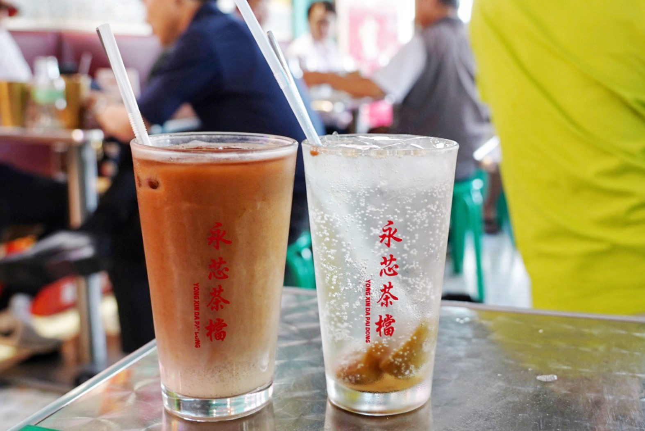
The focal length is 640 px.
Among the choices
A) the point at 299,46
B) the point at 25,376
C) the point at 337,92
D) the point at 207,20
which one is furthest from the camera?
the point at 299,46

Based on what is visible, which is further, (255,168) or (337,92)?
(337,92)

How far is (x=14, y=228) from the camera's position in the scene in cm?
292

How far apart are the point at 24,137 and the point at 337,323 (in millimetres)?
1789

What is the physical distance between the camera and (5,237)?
2881 mm

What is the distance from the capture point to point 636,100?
3.37 feet

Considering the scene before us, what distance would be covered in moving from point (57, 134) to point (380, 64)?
6.36m

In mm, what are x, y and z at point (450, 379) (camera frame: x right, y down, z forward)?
(132, 169, 660)

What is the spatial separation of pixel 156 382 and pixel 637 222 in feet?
2.73

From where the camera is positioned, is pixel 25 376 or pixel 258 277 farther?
pixel 25 376

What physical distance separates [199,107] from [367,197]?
62.6 inches

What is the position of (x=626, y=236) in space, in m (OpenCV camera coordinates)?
(0.51, 0.04, 1.08)

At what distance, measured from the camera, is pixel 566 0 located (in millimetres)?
1021

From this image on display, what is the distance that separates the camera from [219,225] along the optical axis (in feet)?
1.74

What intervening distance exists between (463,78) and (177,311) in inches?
109

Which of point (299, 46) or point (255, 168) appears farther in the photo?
point (299, 46)

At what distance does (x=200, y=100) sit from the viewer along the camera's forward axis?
201cm

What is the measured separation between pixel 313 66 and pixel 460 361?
5242 mm

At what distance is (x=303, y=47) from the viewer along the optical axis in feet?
20.5

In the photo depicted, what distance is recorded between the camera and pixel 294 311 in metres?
0.86

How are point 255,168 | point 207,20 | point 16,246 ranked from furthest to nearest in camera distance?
point 16,246
point 207,20
point 255,168

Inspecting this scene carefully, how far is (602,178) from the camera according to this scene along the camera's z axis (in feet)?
3.56

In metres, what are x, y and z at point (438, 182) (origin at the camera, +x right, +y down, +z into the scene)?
(0.10, -0.03, 0.54)
